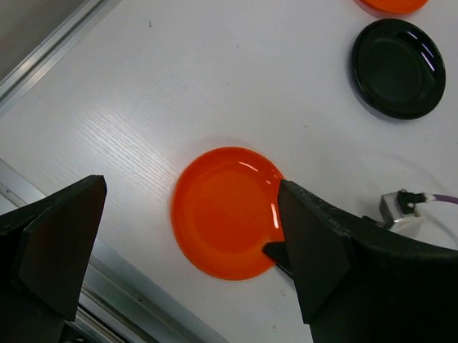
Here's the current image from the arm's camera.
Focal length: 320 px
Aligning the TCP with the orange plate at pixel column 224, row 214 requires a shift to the right.
